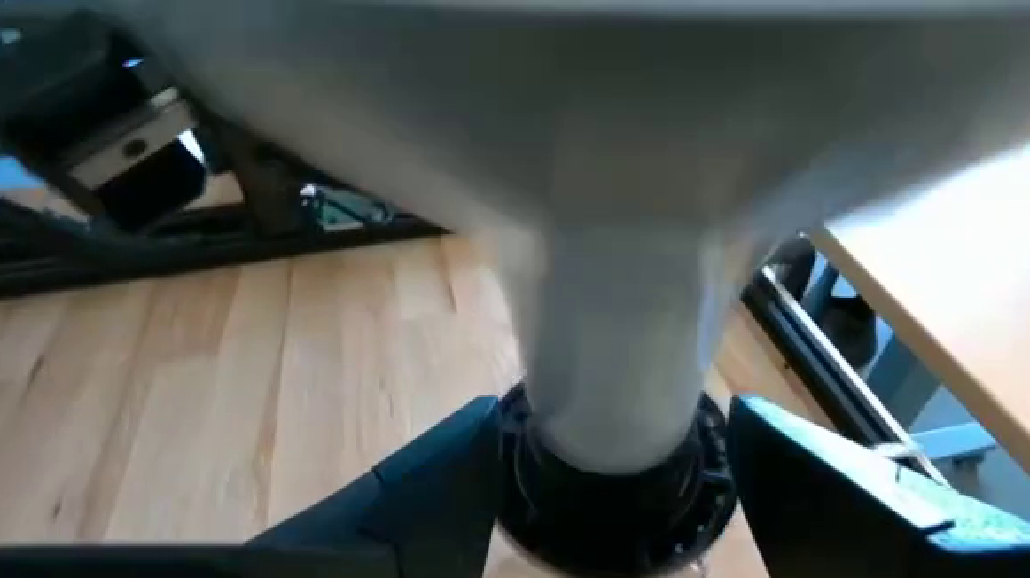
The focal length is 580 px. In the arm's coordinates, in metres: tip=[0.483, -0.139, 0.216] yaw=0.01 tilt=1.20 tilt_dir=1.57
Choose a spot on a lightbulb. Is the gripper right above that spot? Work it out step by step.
Lightbulb: pixel (607, 266)
Where the gripper would land: below the picture
Error right in the picture ≈ -0.006 m
Error up in the picture ≈ -0.013 m, ignoring height (the point only appears above the landing spot because of the viewpoint)
Picture right, in the arm's axes = (cos(yaw), sin(yaw)) = (cos(0.01), sin(0.01)) = (1.000, 0.010)
Picture up, in the arm's axes = (-sin(yaw), cos(yaw)) = (-0.010, 1.000)
Move = error right * picture right + error up * picture up = -0.006 * (1.000, 0.010) + (-0.013) * (-0.010, 1.000) = (-0.006, -0.013) m
New position = tip + move = (0.483, -0.139) + (-0.006, -0.013) = (0.477, -0.152) m
Distance to move = sqrt((-0.006)^2 + (-0.013)^2) = 0.014 m
Lined up (within 0.02 m)? 0.014 < 0.02, so yes
